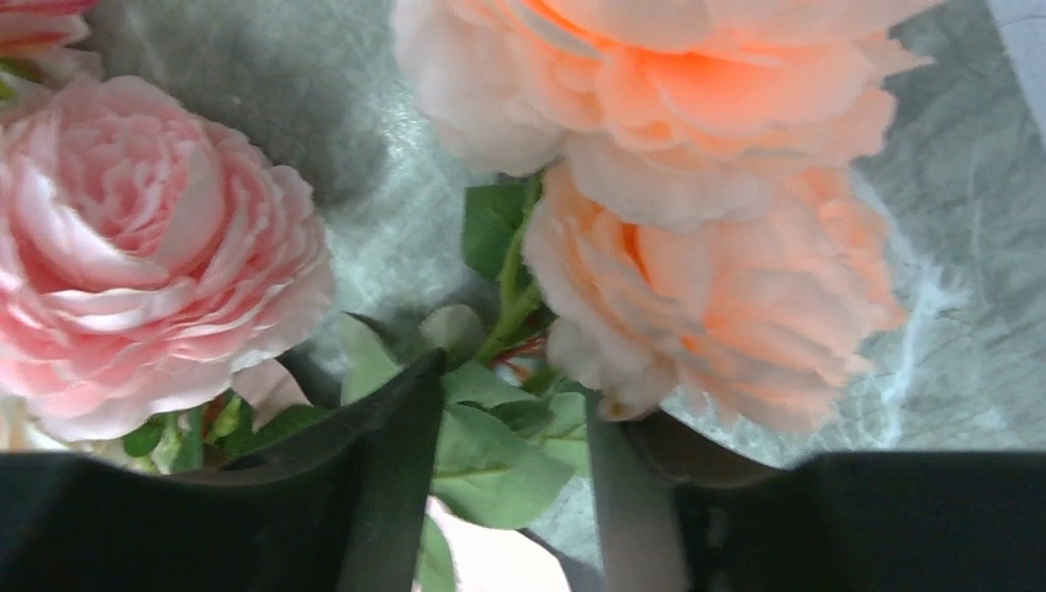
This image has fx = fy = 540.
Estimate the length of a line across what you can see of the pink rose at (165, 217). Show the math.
Actual span ≈ 6.9 cm
Edge pixels: (165, 94), (165, 411)
Apparent span = 411 - 94 = 317 px
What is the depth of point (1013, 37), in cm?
10.3
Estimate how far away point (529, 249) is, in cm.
9.2
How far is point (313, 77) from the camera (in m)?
0.120
